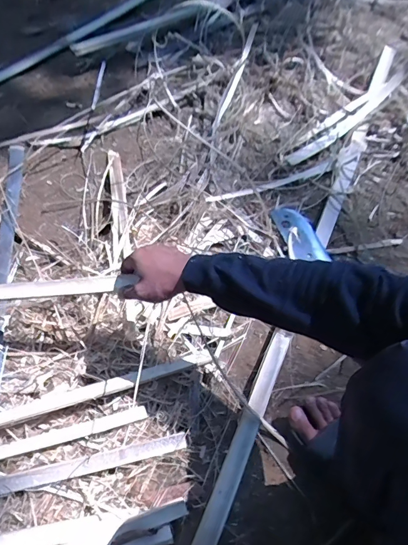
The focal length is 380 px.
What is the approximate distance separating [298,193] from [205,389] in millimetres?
500

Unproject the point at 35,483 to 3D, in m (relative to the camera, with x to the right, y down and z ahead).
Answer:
(-0.253, 0.316, 0.512)

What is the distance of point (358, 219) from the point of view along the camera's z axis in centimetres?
88.1

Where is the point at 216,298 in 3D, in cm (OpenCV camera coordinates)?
(1.5, 3.6, 47.9)

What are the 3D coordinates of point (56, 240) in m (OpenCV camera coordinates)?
(-0.307, -0.060, 0.787)

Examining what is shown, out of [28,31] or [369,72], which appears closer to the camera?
[369,72]

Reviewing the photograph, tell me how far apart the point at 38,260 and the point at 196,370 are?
1.298 ft

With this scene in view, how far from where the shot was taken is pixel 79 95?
1.070 metres

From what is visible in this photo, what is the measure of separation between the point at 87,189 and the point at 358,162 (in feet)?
2.069

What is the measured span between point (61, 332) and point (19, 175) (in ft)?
1.325

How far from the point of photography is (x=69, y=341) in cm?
66.5

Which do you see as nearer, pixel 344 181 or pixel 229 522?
pixel 229 522

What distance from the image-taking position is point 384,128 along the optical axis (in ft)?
3.441

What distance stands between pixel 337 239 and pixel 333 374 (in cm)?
29.8

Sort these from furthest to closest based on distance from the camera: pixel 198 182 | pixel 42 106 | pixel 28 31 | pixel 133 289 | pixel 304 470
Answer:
pixel 28 31 → pixel 42 106 → pixel 198 182 → pixel 304 470 → pixel 133 289

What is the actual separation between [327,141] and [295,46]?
1.191 feet

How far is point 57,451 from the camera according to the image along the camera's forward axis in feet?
1.836

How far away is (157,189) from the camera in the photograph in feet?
2.938

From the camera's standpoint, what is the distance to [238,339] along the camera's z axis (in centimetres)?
70.5

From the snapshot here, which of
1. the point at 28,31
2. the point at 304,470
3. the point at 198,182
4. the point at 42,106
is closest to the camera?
the point at 304,470

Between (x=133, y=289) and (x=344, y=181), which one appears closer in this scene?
(x=133, y=289)

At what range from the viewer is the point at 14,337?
0.677 metres

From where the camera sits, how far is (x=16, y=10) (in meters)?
1.393
